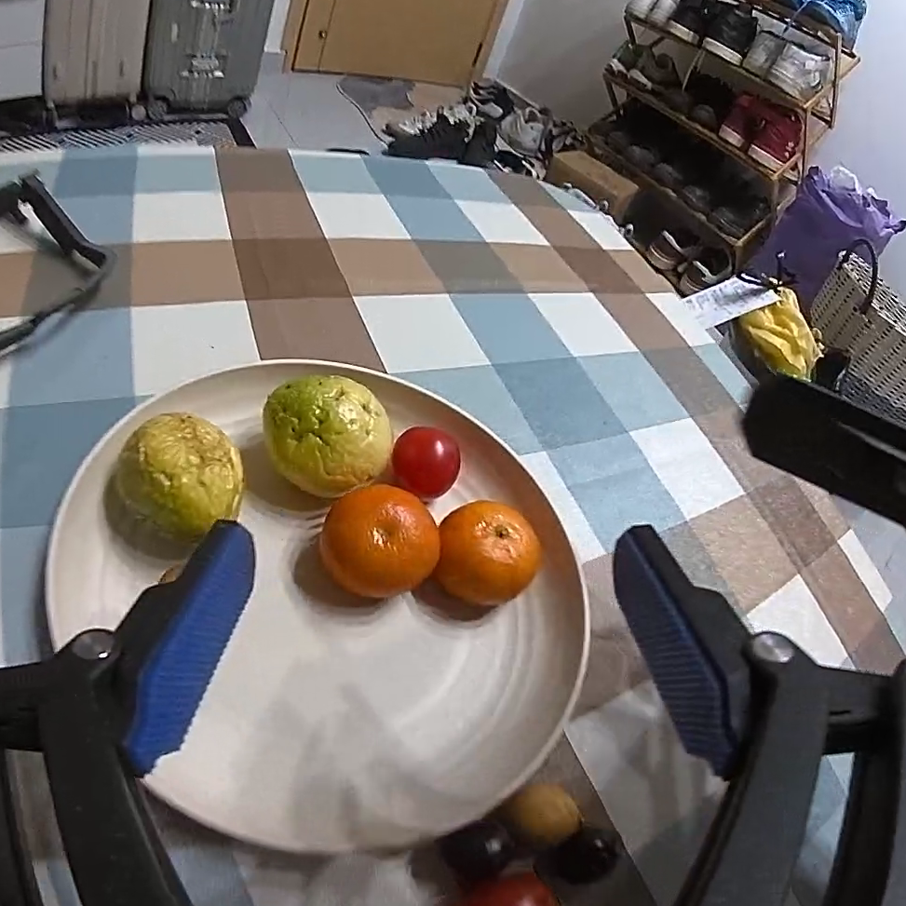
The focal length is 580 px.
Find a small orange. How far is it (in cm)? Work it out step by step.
Pixel: (379, 538)
Edges: (322, 562), (433, 521)
Size in pixels = √((433 − 322)² + (562 − 521)²) = 118 px
Physical size ≈ 4.2 cm
Depth = focal length × physical size / size in pixels = 580 × 4.2 / 118 = 20.6 cm
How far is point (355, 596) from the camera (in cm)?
20.6
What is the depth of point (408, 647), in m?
0.197
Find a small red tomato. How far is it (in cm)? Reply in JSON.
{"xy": [425, 453], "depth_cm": 23.3}
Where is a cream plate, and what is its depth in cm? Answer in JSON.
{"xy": [347, 727], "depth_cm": 16.9}
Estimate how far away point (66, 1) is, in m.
1.011
